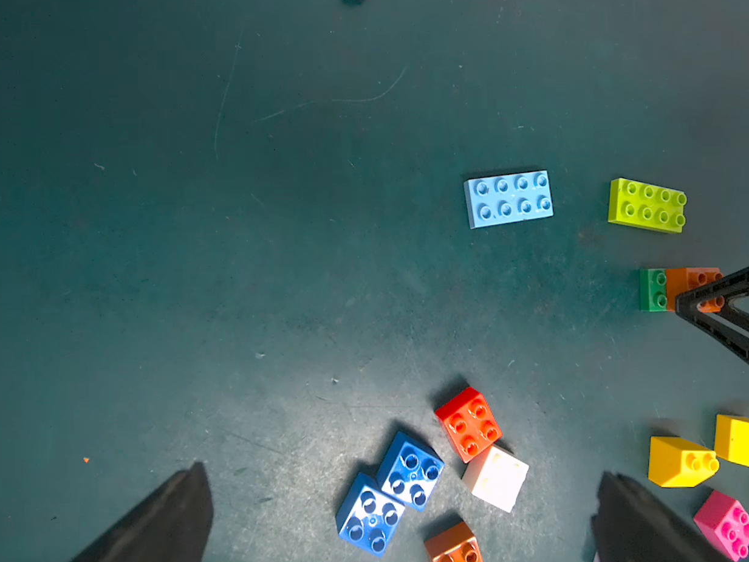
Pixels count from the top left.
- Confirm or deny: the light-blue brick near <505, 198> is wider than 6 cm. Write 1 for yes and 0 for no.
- 0
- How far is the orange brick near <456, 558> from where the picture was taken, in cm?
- Its depth is about 26.3 cm.
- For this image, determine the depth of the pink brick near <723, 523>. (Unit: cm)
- About 31.4 cm from the camera.
